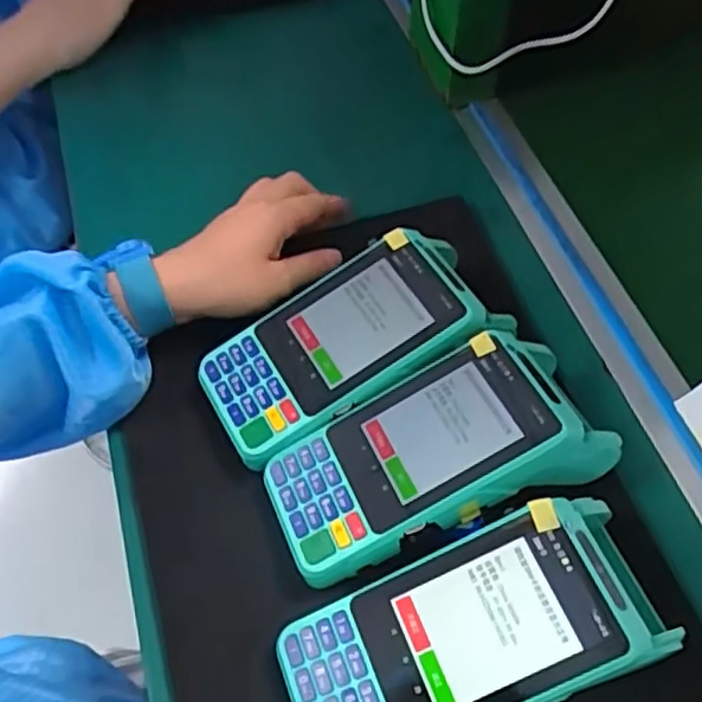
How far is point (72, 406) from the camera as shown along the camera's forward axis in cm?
39.1

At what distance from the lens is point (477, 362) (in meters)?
0.366

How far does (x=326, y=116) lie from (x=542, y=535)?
0.560 meters

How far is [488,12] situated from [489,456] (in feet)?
0.996

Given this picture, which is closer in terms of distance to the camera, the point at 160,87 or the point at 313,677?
the point at 313,677

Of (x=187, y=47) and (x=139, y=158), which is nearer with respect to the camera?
(x=187, y=47)

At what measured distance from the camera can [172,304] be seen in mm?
422

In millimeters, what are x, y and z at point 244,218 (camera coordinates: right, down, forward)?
(-61, -75, 422)

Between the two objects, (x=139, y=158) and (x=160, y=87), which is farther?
(x=139, y=158)

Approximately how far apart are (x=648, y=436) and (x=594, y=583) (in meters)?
0.144

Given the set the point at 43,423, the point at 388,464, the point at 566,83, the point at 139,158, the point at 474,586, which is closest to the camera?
the point at 474,586

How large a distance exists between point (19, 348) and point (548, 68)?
0.424 meters

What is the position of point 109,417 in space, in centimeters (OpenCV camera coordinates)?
(-13.4, 3.7, 40.1)

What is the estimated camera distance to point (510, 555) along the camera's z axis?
314mm

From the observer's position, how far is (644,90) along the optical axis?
0.643 meters

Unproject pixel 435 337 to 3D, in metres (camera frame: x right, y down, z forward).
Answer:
(0.043, -0.006, 0.373)

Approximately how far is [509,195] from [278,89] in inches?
12.45

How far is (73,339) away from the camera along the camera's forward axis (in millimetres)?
381

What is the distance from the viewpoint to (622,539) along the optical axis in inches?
14.20

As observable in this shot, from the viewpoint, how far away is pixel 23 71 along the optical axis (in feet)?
1.790

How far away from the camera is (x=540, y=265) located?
48.3cm

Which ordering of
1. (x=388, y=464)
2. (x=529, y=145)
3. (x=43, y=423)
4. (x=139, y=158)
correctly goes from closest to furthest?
(x=388, y=464) → (x=43, y=423) → (x=529, y=145) → (x=139, y=158)

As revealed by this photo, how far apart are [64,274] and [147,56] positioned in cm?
36.6
